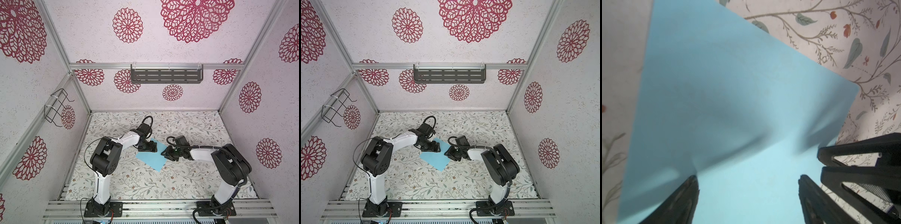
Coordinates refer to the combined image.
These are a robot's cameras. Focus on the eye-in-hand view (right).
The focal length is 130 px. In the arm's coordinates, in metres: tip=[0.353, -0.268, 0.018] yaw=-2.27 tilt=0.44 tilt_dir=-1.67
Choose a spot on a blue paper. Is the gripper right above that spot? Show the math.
Blue paper: pixel (736, 97)
Spot straight below the gripper: (742, 169)
Error right in the image ~ -0.003 m
Error up in the image ~ 0.058 m
Image right, in the arm's axes = (cos(yaw), sin(yaw)) = (cos(-2.27), sin(-2.27)) = (-0.644, -0.765)
Image up, in the arm's axes = (-sin(yaw), cos(yaw)) = (0.765, -0.644)
Move = error right * image right + error up * image up = -0.003 * (-0.644, -0.765) + 0.058 * (0.765, -0.644) = (0.046, -0.035) m
New position = tip + move = (0.353, -0.268) + (0.046, -0.035) = (0.399, -0.303) m
Distance to move = sqrt(0.046**2 + (-0.035)**2) = 0.058 m
Lined up (within 0.02 m)? 0.058 >= 0.02, so no
